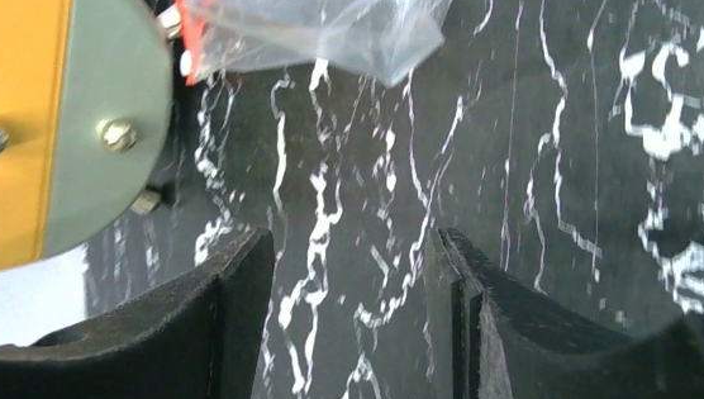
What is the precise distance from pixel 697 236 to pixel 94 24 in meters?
0.339

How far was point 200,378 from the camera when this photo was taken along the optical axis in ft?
0.299

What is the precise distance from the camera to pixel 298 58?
1.067ft

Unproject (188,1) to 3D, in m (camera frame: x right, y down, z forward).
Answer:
(-0.108, -0.130, 0.360)

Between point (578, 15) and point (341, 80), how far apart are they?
0.445 ft

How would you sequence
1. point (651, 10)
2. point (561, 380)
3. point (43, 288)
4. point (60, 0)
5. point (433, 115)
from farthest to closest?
point (43, 288) → point (60, 0) → point (433, 115) → point (651, 10) → point (561, 380)

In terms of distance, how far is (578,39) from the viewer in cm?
21.2

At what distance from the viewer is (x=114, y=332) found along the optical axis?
79mm

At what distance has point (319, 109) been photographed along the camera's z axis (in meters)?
0.324

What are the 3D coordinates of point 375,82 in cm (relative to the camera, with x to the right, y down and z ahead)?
(1.3, -6.2, 29.0)

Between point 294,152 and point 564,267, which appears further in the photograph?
point 294,152

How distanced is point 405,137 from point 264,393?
0.224 m

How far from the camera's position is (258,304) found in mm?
139

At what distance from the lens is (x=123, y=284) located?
21.68 inches

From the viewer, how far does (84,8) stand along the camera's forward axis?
0.329 meters

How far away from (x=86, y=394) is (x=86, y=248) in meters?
0.615

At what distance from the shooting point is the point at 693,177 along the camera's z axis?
7.47 inches

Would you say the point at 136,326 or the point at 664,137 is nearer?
the point at 136,326

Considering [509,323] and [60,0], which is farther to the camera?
[60,0]

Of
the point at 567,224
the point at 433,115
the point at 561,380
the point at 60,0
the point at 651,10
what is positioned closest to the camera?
the point at 561,380

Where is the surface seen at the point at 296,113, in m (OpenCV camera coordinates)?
(-0.033, -0.053, 0.338)

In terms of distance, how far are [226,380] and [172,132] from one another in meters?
0.374

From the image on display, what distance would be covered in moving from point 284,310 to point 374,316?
8.3 centimetres
